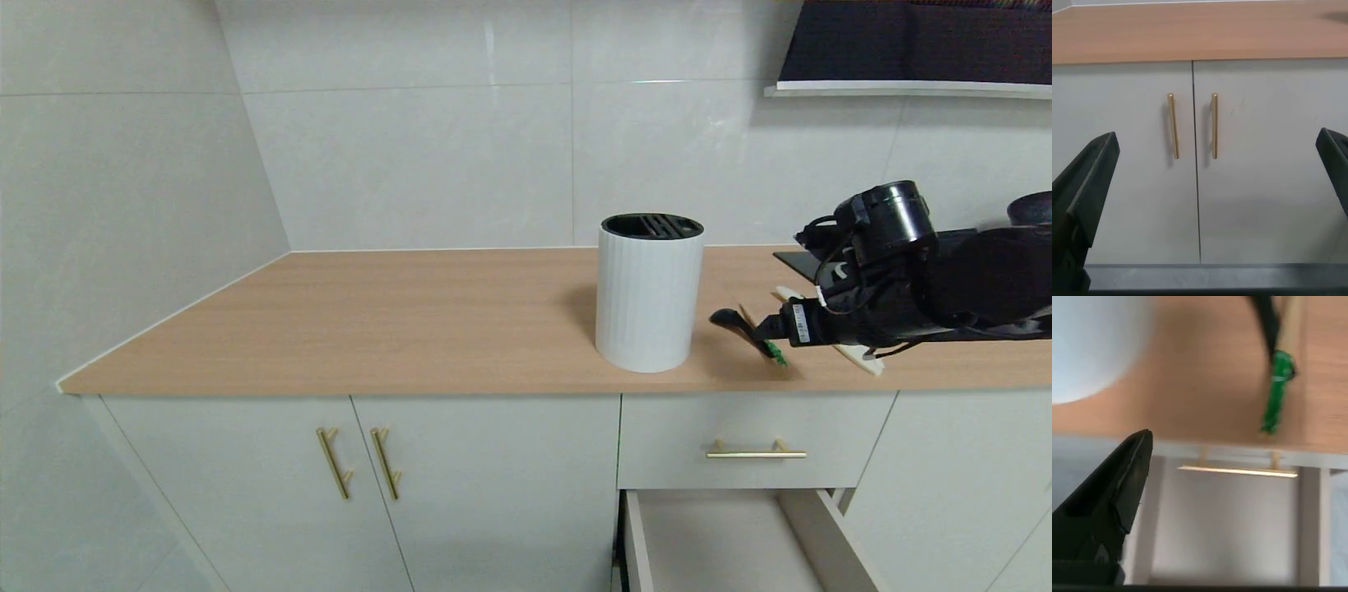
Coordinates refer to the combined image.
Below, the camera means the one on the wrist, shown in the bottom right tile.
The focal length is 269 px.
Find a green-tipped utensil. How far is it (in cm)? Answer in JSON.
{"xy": [1276, 396], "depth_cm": 21.6}
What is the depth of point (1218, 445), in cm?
21.1
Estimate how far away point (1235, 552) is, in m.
0.585
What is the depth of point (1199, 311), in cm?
23.6
